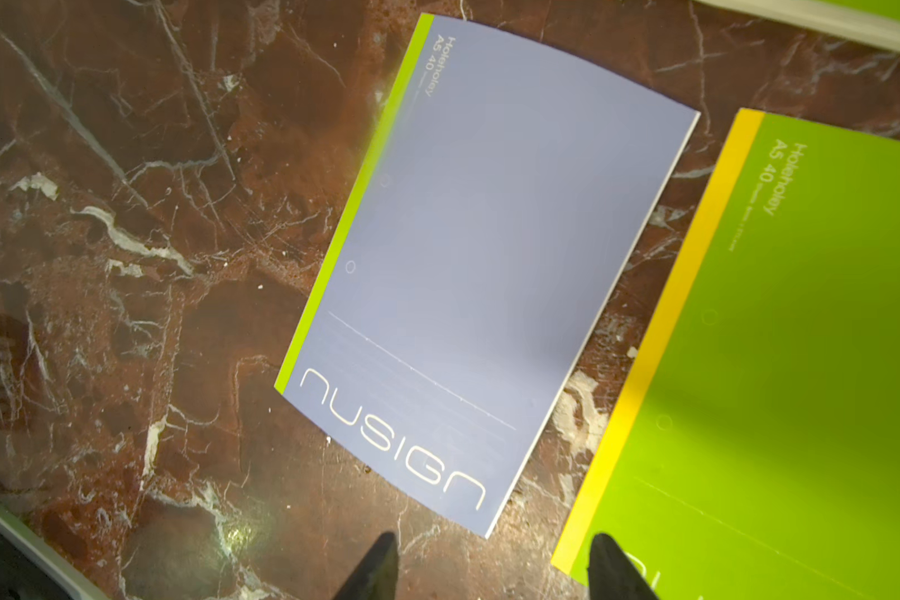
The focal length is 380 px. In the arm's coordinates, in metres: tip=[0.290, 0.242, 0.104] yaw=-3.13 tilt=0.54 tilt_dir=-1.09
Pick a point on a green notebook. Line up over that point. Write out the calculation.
Green notebook: at (837, 374)
Where the gripper would land: (546, 445)
Offset right in the picture ≈ 0.119 m
Offset up in the picture ≈ 0.036 m
Picture right, in the arm's axes = (cos(yaw), sin(yaw)) = (cos(-3.13), sin(-3.13)) = (-1.000, -0.012)
Picture up, in the arm's axes = (-sin(yaw), cos(yaw)) = (0.012, -1.000)
Move = offset right * picture right + offset up * picture up = 0.119 * (-1.000, -0.012) + 0.036 * (0.012, -1.000) = (-0.119, -0.037) m
Goal = tip + move = (0.290, 0.242) + (-0.119, -0.037) = (0.171, 0.205) m
Distance to move = sqrt((-0.119)^2 + (-0.037)^2) = 0.125 m
Lined up already (within 0.02 m)? 0.125 >= 0.02, so no
